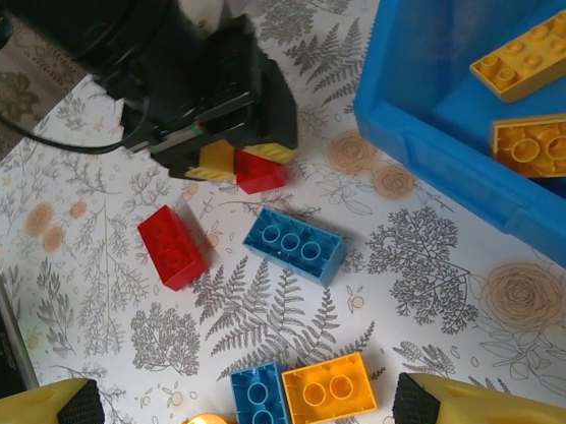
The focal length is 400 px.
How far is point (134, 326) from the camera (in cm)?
32.1
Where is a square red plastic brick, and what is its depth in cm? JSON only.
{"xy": [177, 259], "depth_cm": 30.6}
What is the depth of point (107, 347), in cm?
32.5
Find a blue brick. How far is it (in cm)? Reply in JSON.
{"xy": [297, 246], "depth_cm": 26.5}
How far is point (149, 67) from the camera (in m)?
0.189
